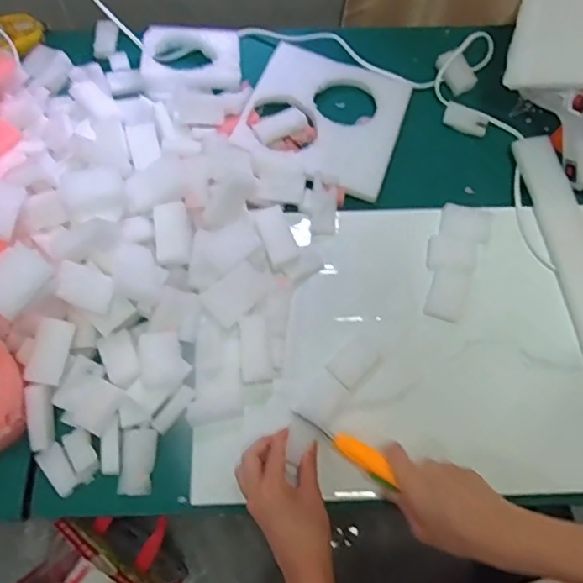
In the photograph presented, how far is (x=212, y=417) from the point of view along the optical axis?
519 mm

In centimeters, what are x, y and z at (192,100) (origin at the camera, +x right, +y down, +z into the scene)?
(-11.0, -21.3, 62.3)

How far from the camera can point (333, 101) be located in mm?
676

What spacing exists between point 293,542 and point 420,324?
24.6 cm

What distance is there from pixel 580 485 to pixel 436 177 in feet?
1.15

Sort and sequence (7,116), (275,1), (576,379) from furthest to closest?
(275,1), (7,116), (576,379)

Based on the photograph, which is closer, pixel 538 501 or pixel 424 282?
pixel 538 501

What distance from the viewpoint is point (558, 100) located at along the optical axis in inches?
23.68

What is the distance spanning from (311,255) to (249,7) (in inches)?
18.48

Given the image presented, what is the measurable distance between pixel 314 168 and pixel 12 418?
38.6 cm

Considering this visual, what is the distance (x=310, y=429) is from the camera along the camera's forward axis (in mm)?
515

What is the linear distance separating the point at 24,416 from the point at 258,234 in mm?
270

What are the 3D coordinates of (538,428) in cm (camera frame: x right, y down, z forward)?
(23.6, 13.0, 53.3)

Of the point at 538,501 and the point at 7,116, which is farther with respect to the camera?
the point at 7,116

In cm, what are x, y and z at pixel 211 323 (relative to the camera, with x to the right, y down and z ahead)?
(-7.9, 3.2, 54.9)

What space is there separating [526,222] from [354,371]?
10.08 inches

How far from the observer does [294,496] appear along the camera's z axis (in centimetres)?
45.8

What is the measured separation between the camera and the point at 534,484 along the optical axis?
511mm

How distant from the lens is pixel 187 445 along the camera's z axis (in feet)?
1.70

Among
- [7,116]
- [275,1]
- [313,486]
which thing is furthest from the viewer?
[275,1]

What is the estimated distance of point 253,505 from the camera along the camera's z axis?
459 mm

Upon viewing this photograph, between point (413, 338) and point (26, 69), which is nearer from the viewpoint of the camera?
point (413, 338)

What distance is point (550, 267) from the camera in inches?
23.15
